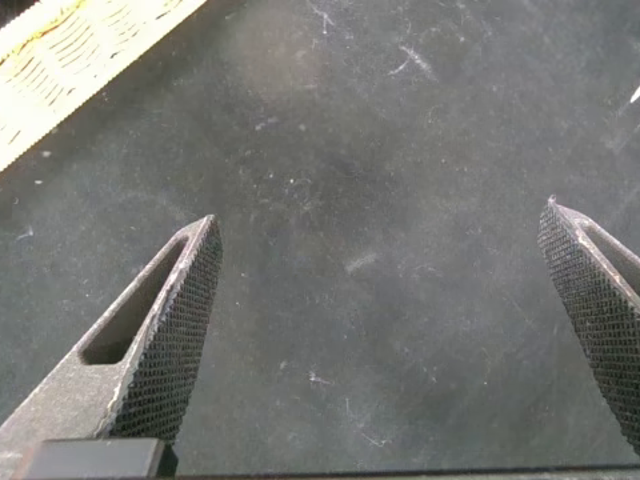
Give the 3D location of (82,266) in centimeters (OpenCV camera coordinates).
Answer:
(-13.4, 1.5, 25.0)

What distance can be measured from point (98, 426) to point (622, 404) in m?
0.10

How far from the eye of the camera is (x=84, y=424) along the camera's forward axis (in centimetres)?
6.7

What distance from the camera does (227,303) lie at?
0.25 m

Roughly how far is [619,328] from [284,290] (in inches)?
7.33

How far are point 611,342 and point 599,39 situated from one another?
303 millimetres

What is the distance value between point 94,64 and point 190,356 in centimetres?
23.1

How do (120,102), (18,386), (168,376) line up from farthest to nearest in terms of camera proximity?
1. (120,102)
2. (18,386)
3. (168,376)

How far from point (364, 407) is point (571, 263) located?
6.63 inches

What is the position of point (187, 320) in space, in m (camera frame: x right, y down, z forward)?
(-0.030, 0.018, 0.099)

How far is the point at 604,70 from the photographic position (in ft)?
0.96

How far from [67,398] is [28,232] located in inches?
8.72

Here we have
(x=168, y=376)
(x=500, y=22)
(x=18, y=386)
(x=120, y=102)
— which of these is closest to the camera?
(x=168, y=376)

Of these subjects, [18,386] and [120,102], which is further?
[120,102]

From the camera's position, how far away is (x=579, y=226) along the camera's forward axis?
10.3 cm

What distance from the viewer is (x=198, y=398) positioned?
238 mm

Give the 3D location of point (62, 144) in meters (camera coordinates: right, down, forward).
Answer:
(-0.153, -0.057, 0.264)

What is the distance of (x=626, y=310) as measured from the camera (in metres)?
0.08

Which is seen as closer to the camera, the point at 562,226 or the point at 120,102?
the point at 562,226

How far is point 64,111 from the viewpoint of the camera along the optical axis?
26.4 centimetres

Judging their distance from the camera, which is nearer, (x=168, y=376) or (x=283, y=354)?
(x=168, y=376)

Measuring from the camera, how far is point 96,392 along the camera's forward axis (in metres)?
0.07

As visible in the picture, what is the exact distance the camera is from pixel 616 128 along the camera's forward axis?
28.5cm
